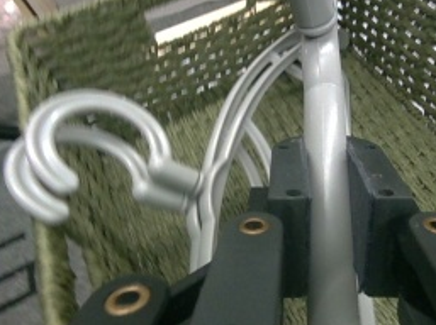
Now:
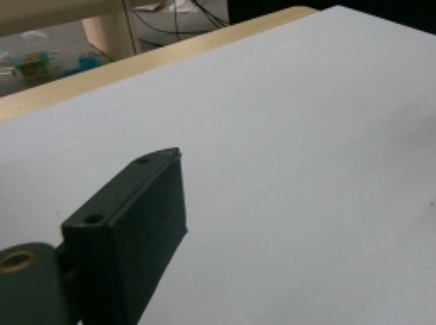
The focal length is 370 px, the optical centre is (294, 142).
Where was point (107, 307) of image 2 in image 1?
on the gripper
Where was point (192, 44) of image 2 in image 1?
out of view
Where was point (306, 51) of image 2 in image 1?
out of view
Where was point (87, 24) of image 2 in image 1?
out of view
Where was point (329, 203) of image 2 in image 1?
out of view
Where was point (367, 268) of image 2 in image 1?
out of view
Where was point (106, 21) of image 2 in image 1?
out of view
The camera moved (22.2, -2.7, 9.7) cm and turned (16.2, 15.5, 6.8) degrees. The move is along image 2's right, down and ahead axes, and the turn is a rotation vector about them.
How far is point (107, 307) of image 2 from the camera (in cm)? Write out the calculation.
Match in image 1: it moves with the camera, so can't triangulate
Depth by eye ≈ 6.8 cm
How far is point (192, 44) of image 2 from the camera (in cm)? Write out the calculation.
Match in image 1: out of view, so can't triangulate
Depth by eye ≈ 55.2 cm
